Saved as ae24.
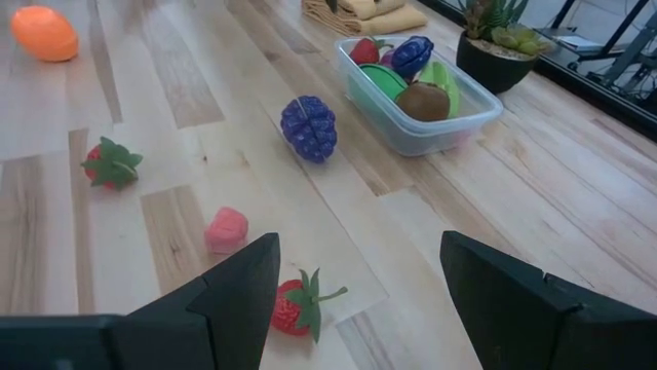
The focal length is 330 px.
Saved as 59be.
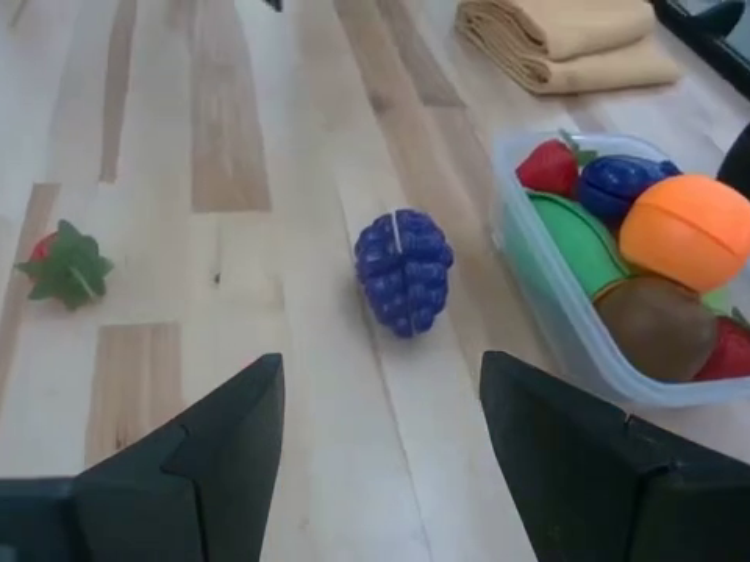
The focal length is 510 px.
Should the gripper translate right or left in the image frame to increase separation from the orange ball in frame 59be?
left
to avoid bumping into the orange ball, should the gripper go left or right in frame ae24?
right
